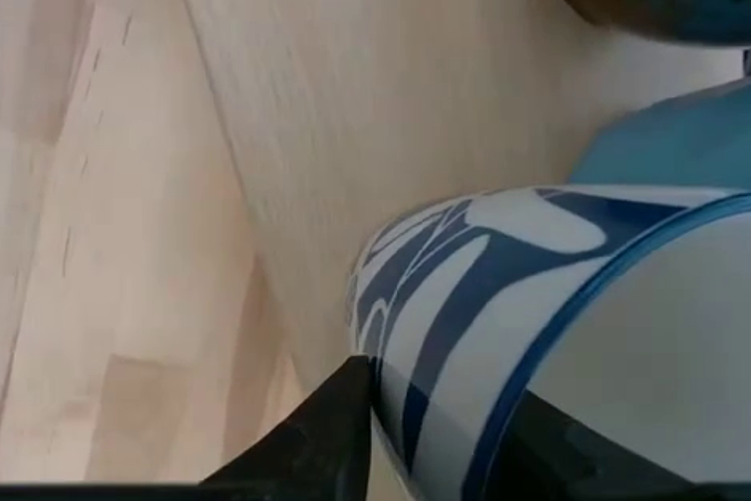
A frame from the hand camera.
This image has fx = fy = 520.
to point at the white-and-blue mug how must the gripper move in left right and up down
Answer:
6.3 cm right / 0.7 cm up
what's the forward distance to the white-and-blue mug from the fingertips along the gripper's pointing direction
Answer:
2.0 cm
